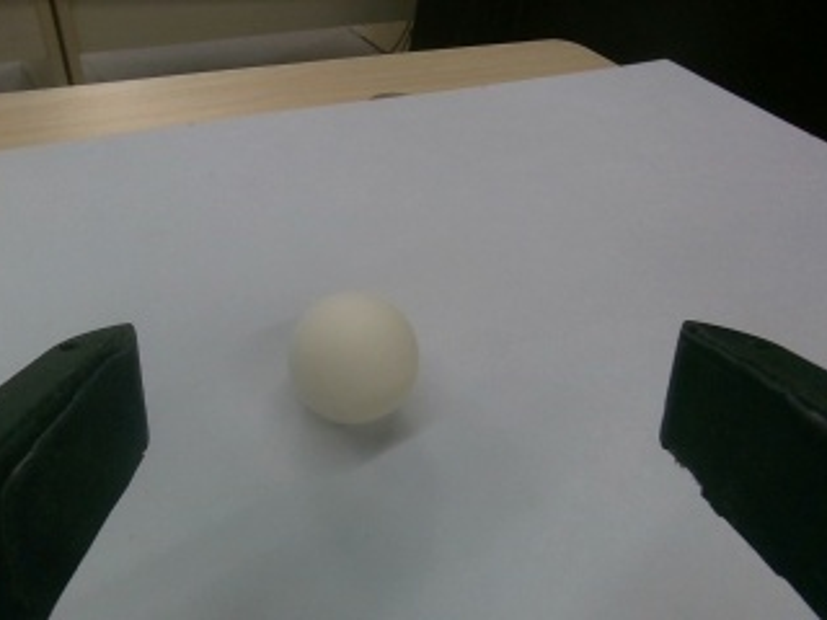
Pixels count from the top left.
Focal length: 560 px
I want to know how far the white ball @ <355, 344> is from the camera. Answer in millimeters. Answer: 157mm
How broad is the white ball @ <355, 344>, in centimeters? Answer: 3.7cm
